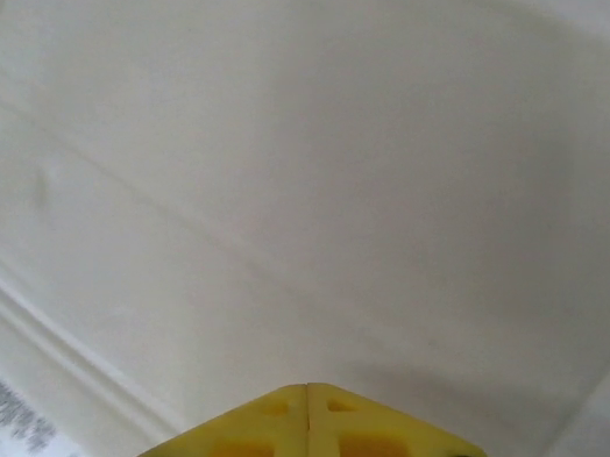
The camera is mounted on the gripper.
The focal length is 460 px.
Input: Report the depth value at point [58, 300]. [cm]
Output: Point [58, 300] sits about 16.5 cm away.
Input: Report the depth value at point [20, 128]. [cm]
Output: Point [20, 128] sits about 17.4 cm away.
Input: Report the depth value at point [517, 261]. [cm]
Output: Point [517, 261] sits about 10.4 cm away.
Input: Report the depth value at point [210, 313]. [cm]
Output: Point [210, 313] sits about 13.8 cm away.
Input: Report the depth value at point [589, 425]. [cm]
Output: Point [589, 425] sits about 9.8 cm away.
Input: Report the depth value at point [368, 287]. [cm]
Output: Point [368, 287] sits about 11.8 cm away.
